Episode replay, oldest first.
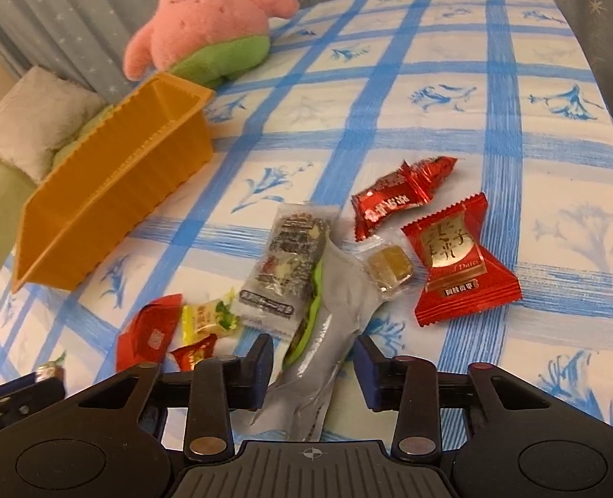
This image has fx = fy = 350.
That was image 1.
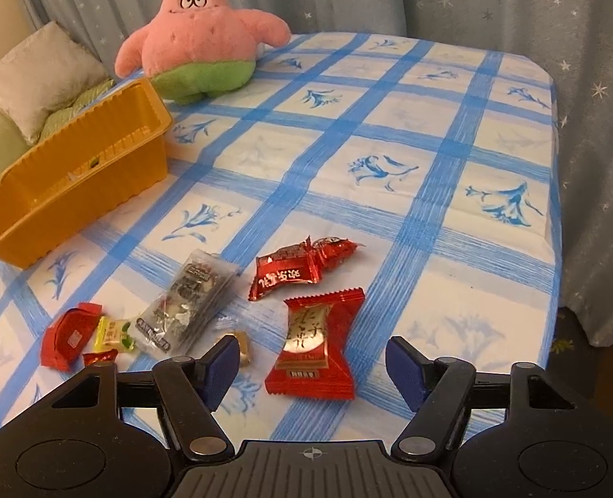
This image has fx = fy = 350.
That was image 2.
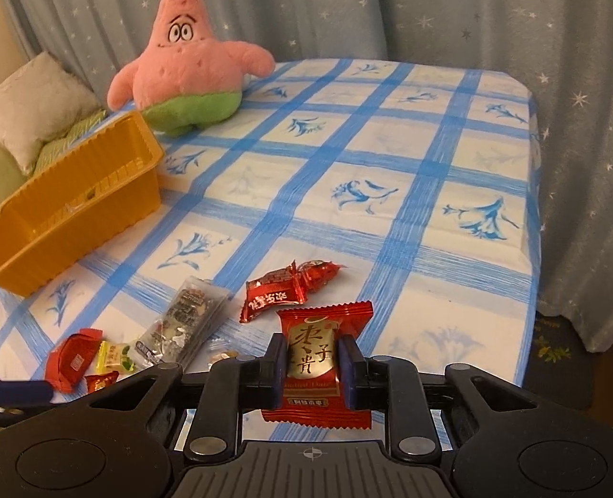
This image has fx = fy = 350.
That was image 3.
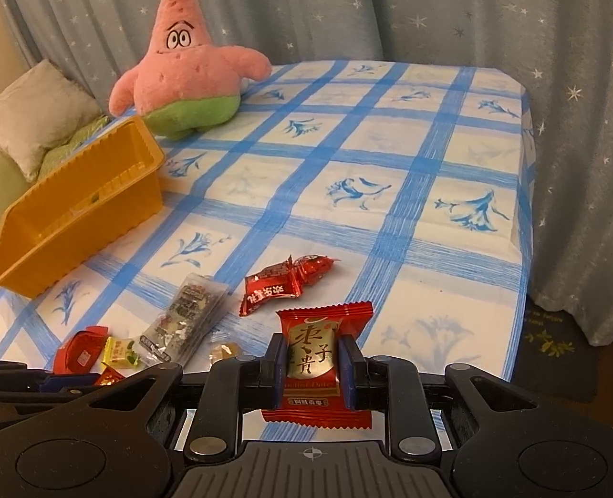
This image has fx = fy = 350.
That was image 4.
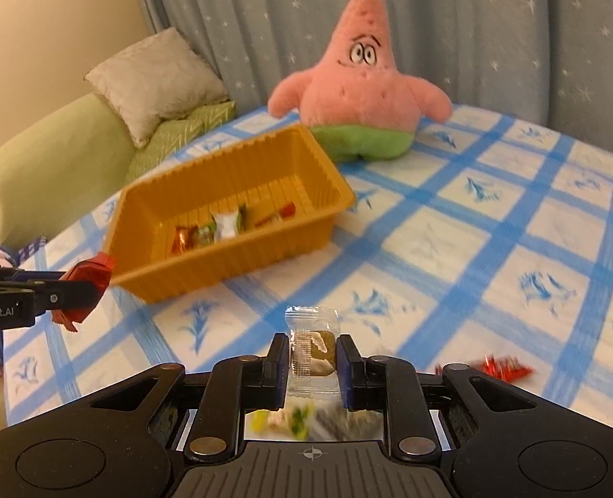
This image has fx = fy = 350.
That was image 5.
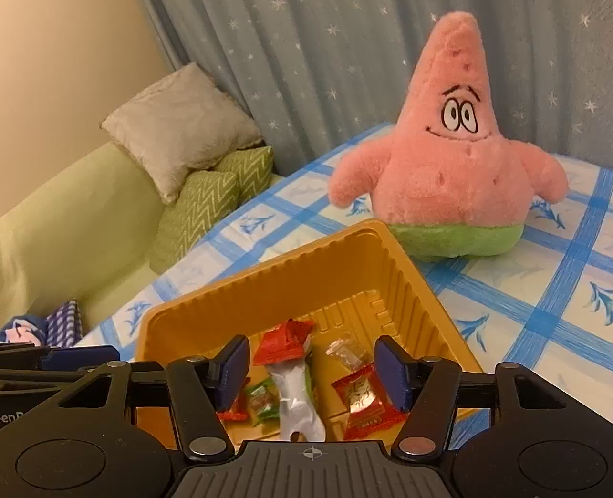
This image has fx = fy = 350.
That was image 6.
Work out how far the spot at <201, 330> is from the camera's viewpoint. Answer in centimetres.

The spot at <201, 330> is at a depth of 36.7 centimeters.

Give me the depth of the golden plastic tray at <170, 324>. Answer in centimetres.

Judging by eye, the golden plastic tray at <170, 324> is 36.1 centimeters from the camera.

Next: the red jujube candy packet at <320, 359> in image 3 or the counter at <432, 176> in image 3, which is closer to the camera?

Of the red jujube candy packet at <320, 359> in image 3 and the counter at <432, 176> in image 3, nearest the camera position is the red jujube candy packet.

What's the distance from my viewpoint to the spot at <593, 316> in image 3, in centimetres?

The distance from the camera to the spot at <593, 316> in image 3 comes out to 75.4 centimeters.

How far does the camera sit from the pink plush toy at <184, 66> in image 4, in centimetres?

The depth of the pink plush toy at <184, 66> in image 4 is 42.6 centimeters.

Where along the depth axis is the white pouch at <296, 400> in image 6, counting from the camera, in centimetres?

The distance between the lens and the white pouch at <296, 400> in image 6 is 27.1 centimeters.

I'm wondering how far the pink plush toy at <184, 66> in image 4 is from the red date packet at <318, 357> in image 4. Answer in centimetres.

Taking depth into account, the red date packet at <318, 357> in image 4 and the pink plush toy at <184, 66> in image 4 are 44.9 centimeters apart.

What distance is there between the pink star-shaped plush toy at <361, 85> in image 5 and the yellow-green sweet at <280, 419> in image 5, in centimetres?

The yellow-green sweet at <280, 419> in image 5 lies at a distance from the pink star-shaped plush toy at <361, 85> in image 5 of about 37.8 centimeters.

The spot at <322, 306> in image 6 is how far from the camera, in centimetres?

Judging by eye, the spot at <322, 306> in image 6 is 37.1 centimeters from the camera.

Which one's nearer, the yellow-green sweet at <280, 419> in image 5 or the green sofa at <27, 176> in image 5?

Looking at the yellow-green sweet at <280, 419> in image 5 and the green sofa at <27, 176> in image 5, the camera sits closer to the yellow-green sweet.

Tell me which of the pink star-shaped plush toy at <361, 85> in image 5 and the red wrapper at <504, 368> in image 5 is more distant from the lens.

Between the pink star-shaped plush toy at <361, 85> in image 5 and the red wrapper at <504, 368> in image 5, the one lying at greater depth is the pink star-shaped plush toy.

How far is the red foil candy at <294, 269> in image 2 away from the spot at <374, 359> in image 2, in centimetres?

The vector from the red foil candy at <294, 269> in image 2 to the spot at <374, 359> in image 2 has a length of 7.9 centimeters.

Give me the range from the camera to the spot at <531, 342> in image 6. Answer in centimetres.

The estimated depth of the spot at <531, 342> in image 6 from the camera is 25.7 centimeters.

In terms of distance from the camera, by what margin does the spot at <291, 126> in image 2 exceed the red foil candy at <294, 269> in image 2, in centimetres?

From the viewpoint, the spot at <291, 126> in image 2 is farther than the red foil candy at <294, 269> in image 2 by approximately 14.1 centimeters.

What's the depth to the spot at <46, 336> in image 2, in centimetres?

The range from the camera to the spot at <46, 336> in image 2 is 22.6 centimeters.

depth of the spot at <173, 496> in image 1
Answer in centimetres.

The spot at <173, 496> in image 1 has a depth from the camera of 4.2 centimeters.

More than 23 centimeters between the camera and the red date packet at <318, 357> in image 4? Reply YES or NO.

NO

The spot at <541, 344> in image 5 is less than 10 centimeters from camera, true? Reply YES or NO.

NO

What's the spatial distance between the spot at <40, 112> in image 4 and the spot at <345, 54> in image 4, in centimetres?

The direct distance between the spot at <40, 112> in image 4 and the spot at <345, 54> in image 4 works out to 115.9 centimeters.

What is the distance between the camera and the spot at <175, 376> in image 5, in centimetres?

The camera sees the spot at <175, 376> in image 5 at a depth of 8.4 centimeters.

